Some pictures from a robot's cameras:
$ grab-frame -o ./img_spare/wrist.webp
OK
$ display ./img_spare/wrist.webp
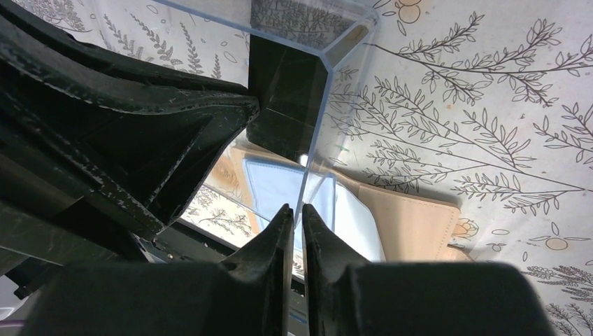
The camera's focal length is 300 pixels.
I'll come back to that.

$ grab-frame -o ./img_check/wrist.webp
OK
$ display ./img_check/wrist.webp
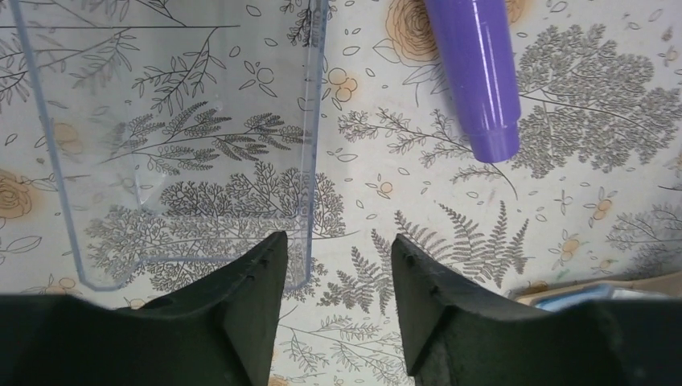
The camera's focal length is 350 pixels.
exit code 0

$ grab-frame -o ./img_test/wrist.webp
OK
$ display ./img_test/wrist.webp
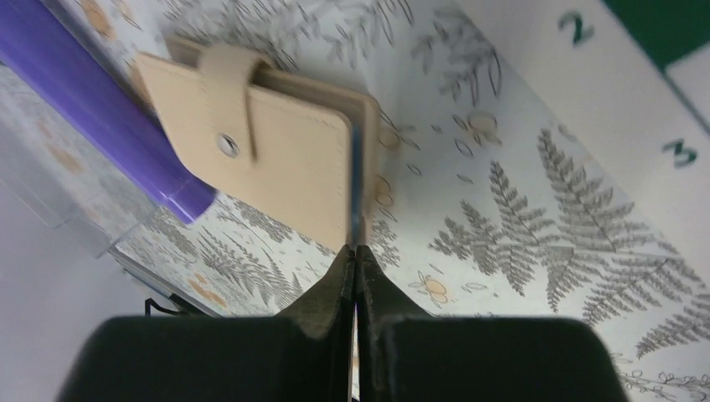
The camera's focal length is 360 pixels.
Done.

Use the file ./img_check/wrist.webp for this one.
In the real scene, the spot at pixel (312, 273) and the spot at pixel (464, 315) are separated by 17.9 cm, point to point.
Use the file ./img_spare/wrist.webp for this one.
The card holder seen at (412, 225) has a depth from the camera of 19.3 cm.
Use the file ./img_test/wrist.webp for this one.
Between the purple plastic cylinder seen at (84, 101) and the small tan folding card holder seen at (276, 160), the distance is 12.9 cm.
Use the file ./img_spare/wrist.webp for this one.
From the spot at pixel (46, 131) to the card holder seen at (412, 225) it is 18.5 cm.
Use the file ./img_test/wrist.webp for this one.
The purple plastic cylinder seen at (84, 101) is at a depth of 18.7 cm.
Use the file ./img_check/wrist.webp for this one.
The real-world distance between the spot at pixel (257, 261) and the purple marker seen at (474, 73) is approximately 13.3 cm.
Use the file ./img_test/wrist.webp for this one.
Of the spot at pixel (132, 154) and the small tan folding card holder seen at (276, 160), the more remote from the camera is the spot at pixel (132, 154).
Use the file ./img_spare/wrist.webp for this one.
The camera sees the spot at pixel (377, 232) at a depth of 20.2 cm.
